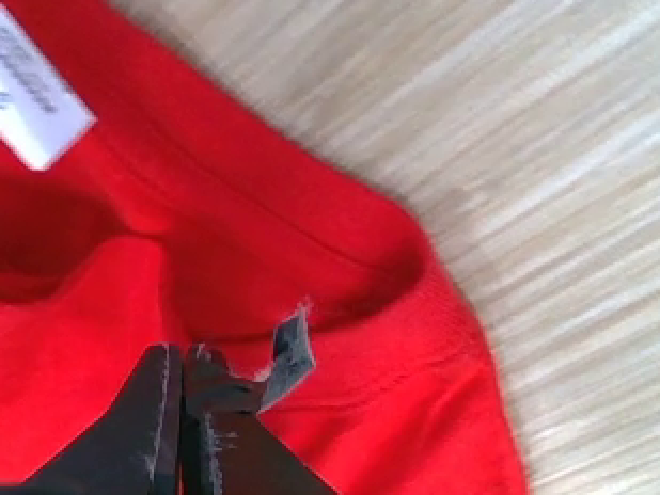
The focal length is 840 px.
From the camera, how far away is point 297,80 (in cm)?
17.0

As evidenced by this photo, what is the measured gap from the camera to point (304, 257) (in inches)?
6.97

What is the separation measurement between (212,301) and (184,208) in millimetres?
22

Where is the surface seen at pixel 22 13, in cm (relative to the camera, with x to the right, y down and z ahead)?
(-5.8, -4.4, 15.2)

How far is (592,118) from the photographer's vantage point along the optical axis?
0.163m

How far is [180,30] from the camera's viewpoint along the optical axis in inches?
6.69

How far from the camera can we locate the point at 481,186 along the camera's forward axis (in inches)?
6.78

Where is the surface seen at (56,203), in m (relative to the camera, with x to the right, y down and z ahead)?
(-0.060, -0.010, 0.178)

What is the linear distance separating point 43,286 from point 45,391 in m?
0.022

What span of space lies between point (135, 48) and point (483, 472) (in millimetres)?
119

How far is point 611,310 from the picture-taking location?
178 mm

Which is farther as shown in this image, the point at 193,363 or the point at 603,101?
the point at 603,101

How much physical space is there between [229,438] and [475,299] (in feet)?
0.313

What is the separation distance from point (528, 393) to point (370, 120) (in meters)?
0.070

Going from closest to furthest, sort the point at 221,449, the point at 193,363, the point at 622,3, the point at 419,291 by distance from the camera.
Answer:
the point at 221,449 → the point at 193,363 → the point at 622,3 → the point at 419,291

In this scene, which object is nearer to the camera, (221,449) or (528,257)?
(221,449)

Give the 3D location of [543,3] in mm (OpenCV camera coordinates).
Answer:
(37, -43, 156)

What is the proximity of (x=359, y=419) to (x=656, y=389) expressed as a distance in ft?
0.201

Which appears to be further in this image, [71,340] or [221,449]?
[71,340]

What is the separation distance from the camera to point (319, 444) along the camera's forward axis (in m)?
0.194

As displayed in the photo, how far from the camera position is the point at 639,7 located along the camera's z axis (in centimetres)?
15.4

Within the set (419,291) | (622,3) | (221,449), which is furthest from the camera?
(419,291)

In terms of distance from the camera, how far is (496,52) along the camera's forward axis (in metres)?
0.161
